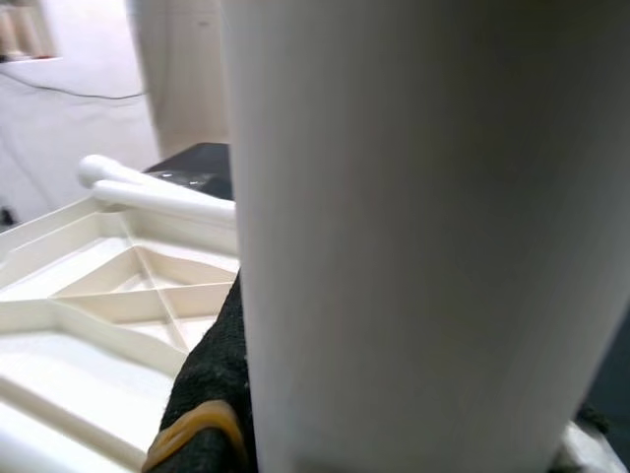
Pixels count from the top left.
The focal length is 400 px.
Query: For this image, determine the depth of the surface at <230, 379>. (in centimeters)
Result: 6.8 cm
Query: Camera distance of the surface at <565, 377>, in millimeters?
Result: 61 mm
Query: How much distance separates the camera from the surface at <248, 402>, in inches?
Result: 2.7 in
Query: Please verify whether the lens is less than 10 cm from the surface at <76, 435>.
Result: no
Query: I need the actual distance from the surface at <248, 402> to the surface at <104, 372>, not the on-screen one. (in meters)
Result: 0.247 m
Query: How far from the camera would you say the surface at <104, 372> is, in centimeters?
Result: 26.7 cm
